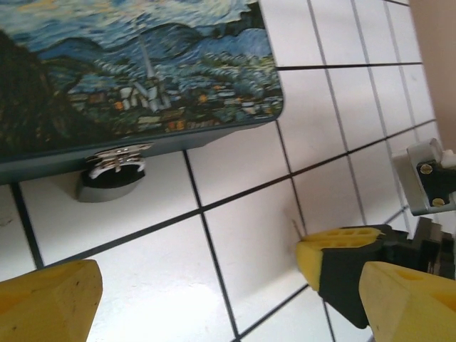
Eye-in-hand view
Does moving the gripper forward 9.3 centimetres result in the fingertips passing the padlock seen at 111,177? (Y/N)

Y

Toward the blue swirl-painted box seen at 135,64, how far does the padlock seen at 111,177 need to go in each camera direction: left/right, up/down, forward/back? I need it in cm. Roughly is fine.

right: 2, up: 4, back: 3

